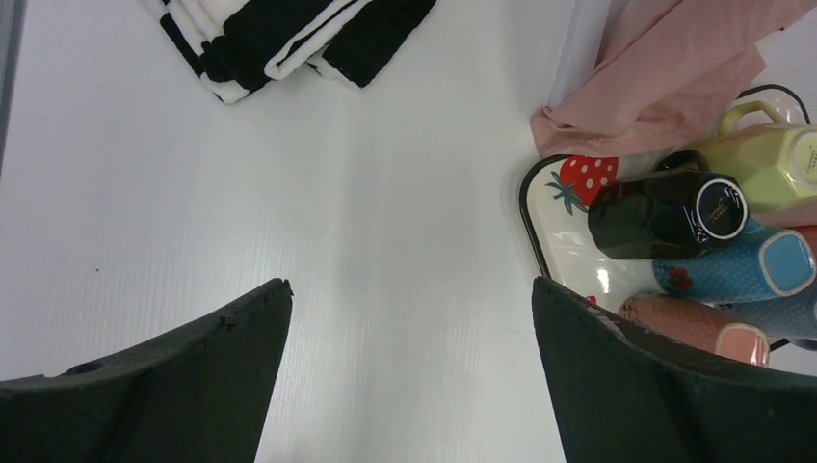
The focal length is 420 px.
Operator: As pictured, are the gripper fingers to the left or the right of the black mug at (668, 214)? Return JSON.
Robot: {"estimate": "left"}
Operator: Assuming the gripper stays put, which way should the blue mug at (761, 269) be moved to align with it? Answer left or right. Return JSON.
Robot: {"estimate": "left"}
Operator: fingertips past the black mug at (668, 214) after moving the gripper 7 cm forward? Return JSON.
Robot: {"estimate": false}
